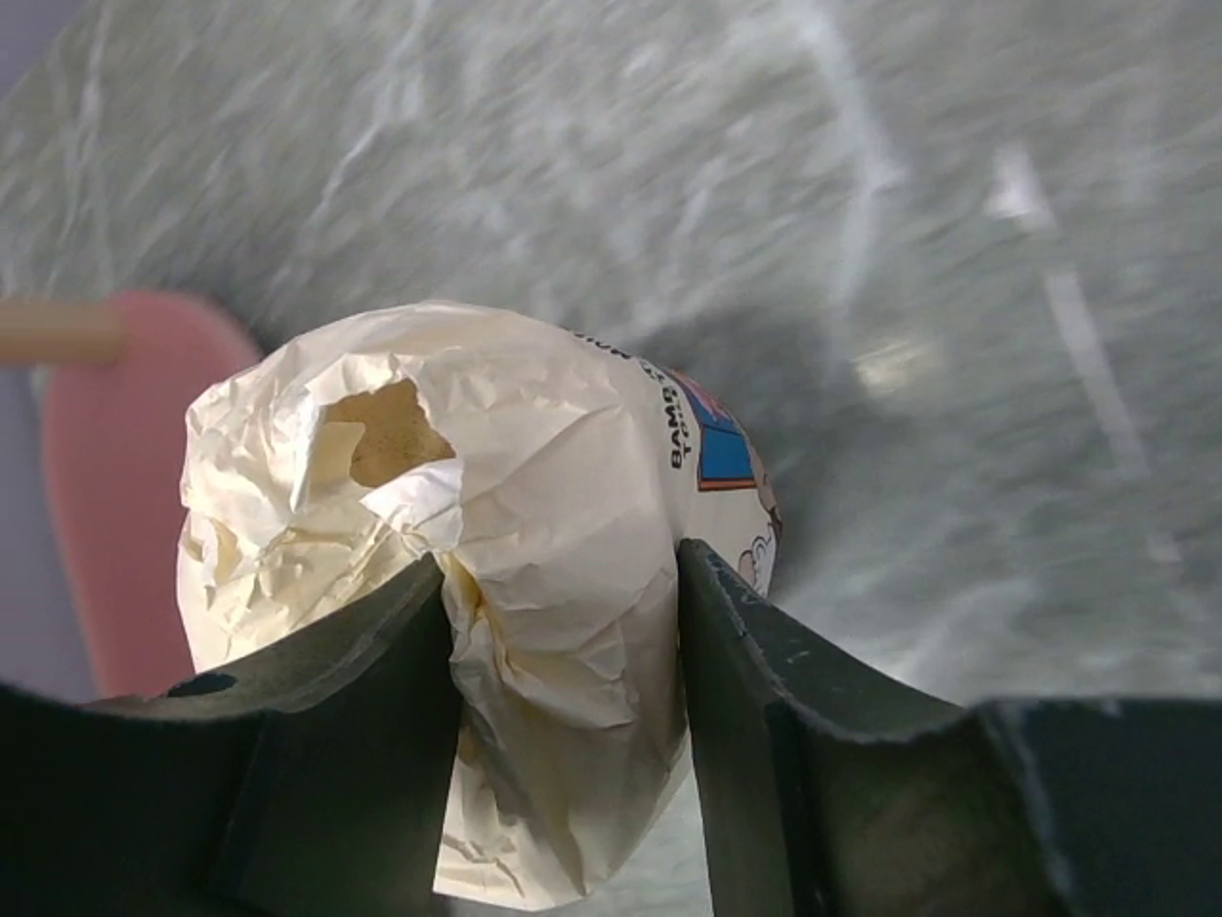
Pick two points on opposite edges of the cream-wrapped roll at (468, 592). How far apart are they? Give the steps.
Real size ~ 10.1 cm
Edges: (186, 467), (676, 685)
Size in the image = sqrt((676 - 186)**2 + (685 - 467)**2) = 536 px
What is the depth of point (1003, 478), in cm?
21.7
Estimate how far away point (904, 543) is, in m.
0.232
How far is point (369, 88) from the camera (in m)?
0.304
